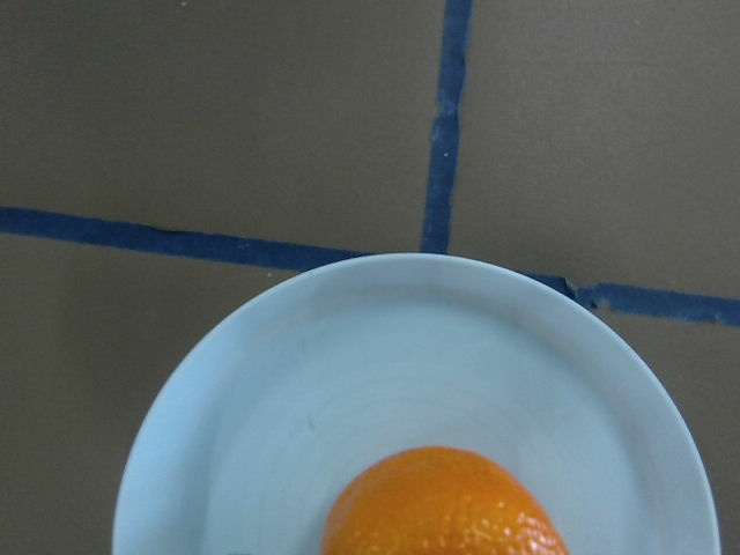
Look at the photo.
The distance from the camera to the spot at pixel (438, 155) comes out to 19 cm.
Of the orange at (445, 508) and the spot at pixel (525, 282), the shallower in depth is the orange at (445, 508).
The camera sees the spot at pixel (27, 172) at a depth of 20 cm.
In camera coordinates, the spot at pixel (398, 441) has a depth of 18 cm.
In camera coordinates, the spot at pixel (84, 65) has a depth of 20 cm.
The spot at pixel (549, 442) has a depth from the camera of 18 cm.
